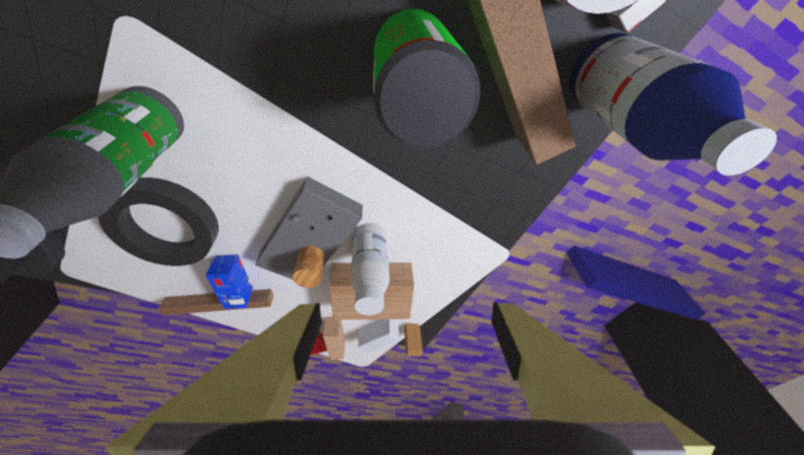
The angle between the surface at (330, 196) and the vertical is 1 deg.
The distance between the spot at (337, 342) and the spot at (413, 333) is 123 millimetres.
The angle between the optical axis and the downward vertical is 40 deg.
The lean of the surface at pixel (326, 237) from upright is 90 deg.
